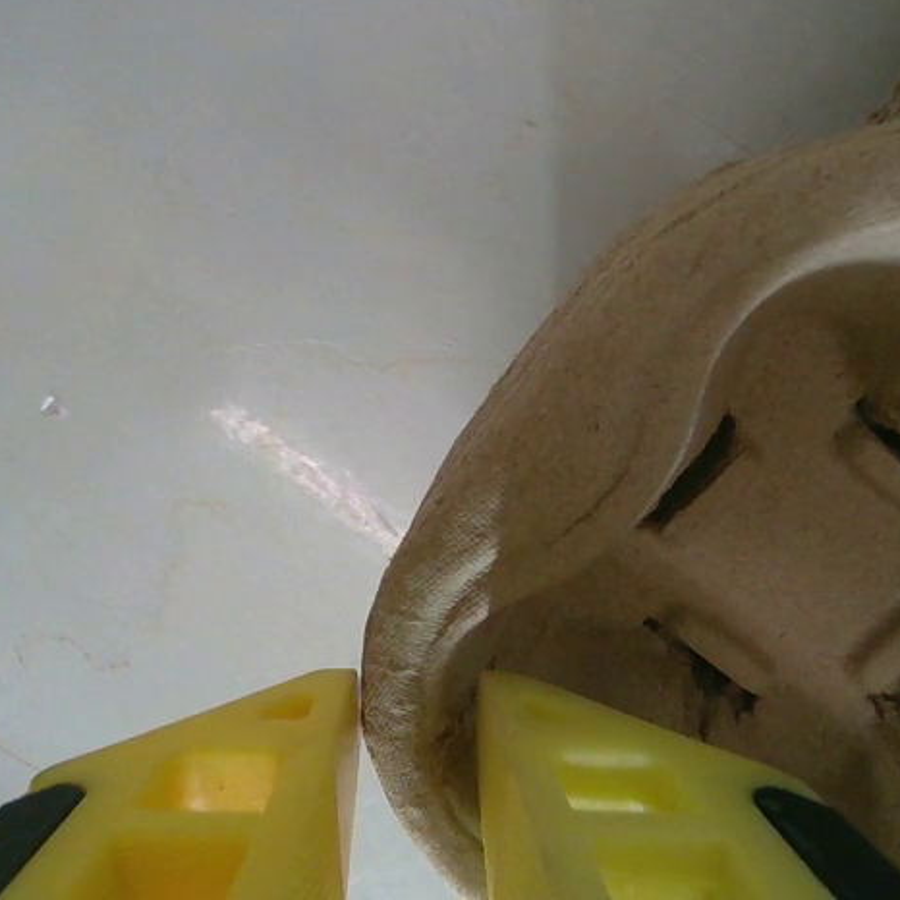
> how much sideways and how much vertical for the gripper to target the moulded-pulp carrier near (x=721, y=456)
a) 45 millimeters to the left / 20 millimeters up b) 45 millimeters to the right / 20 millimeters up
b
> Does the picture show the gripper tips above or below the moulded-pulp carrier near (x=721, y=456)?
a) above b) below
b
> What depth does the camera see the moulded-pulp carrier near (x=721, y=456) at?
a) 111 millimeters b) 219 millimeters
a
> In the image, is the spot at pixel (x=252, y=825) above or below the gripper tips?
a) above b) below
b
